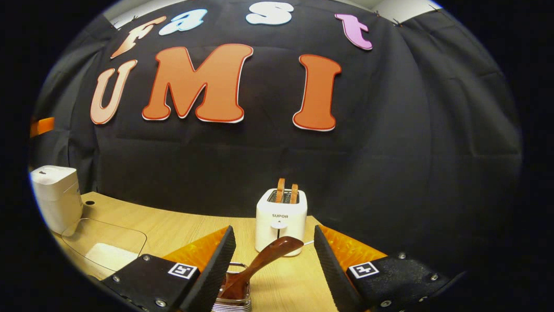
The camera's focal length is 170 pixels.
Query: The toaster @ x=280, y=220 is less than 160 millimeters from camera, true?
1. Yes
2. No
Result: 2
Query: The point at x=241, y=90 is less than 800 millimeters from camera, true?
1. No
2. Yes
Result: 2
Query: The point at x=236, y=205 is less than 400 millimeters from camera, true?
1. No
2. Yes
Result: 1
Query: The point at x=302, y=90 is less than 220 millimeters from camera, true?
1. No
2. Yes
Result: 1
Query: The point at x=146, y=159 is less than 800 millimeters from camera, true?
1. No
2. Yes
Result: 2
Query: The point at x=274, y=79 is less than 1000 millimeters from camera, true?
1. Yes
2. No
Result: 1
